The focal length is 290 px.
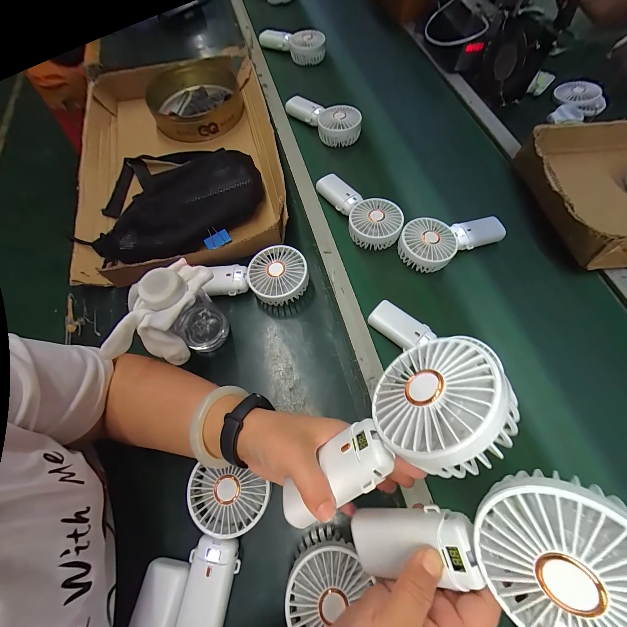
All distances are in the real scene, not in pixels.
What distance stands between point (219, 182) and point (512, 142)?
758 mm

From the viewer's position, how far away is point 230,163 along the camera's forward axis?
0.487 m

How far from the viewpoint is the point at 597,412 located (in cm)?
40.0

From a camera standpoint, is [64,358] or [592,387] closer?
[64,358]

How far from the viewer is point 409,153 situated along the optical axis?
0.822m

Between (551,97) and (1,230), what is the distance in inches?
90.92

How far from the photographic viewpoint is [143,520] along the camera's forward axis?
34.4 cm

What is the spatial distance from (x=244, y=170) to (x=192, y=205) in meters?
0.106

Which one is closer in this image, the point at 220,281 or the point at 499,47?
the point at 220,281

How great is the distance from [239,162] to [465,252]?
406 mm

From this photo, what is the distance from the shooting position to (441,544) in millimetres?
194

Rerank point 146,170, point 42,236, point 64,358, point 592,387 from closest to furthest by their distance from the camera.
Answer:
point 64,358 < point 592,387 < point 146,170 < point 42,236

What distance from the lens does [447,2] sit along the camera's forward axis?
2.247 ft

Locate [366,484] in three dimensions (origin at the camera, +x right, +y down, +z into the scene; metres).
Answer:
(0.036, 0.117, 0.195)

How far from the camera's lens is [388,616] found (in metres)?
0.171

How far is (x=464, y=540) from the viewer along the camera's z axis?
18.9 cm

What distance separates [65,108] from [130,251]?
92.0cm

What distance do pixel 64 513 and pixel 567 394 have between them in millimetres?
586

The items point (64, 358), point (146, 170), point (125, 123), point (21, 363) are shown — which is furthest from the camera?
point (125, 123)

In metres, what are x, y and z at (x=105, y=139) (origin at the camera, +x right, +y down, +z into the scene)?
(-0.408, -0.342, 0.560)

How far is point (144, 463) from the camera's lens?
0.394 metres

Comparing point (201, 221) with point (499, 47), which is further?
point (499, 47)

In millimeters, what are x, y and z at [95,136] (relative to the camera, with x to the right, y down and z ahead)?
(-417, -337, 544)
